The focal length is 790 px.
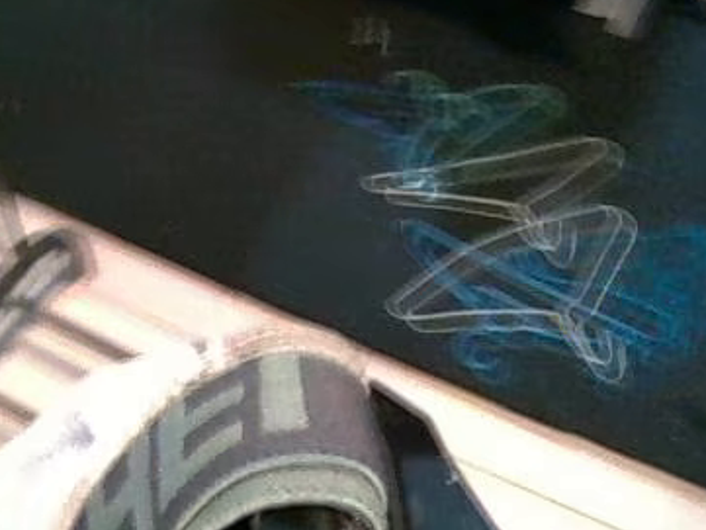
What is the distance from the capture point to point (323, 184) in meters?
1.099

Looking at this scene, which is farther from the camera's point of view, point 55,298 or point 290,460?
point 55,298

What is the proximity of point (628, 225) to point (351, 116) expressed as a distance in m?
0.411

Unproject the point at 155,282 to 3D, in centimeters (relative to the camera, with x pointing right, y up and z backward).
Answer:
(-24.5, -2.2, -96.8)

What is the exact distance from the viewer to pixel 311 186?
1.094 m

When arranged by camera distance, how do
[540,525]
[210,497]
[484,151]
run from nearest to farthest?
1. [210,497]
2. [540,525]
3. [484,151]

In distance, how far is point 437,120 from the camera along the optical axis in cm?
120.4

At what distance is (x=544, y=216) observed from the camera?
44.56 inches

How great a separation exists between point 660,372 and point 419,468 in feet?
3.321

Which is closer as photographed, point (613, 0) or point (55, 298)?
point (55, 298)

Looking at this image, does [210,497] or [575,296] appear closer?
[210,497]

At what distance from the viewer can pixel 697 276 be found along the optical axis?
111.6 cm

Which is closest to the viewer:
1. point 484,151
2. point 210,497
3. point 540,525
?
point 210,497

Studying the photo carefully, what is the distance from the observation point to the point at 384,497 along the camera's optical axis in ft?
0.251

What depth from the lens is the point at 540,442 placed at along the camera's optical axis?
93.8cm

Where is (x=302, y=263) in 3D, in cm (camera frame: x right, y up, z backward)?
(-6.6, 0.1, -101.9)

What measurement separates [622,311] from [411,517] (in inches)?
40.95

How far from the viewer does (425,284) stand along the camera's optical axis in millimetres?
1032

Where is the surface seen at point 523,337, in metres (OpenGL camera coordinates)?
(0.206, -0.091, -1.012)

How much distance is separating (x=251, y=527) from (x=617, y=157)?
4.012 feet

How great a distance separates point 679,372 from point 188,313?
602 millimetres

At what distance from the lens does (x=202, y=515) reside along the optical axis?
0.241 ft

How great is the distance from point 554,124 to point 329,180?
1.199ft
